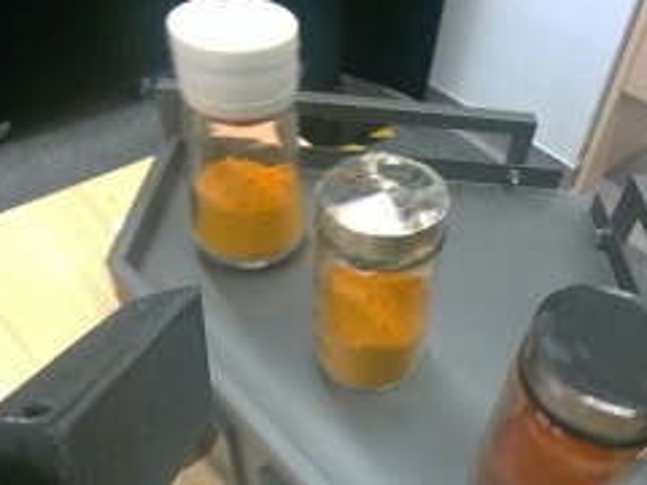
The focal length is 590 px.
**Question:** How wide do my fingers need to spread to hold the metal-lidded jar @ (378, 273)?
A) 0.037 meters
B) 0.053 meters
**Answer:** B

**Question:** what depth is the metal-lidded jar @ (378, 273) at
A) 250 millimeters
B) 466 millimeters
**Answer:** A

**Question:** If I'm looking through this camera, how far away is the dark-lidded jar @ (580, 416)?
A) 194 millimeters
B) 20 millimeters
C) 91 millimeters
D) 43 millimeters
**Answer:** A

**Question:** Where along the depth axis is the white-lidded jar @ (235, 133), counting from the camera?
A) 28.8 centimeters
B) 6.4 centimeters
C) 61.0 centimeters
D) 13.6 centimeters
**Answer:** A

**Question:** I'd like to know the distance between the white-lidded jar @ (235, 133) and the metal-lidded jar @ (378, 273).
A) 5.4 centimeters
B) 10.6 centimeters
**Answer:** B

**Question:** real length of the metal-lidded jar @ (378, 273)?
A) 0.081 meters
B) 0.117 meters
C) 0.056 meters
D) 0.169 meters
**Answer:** B

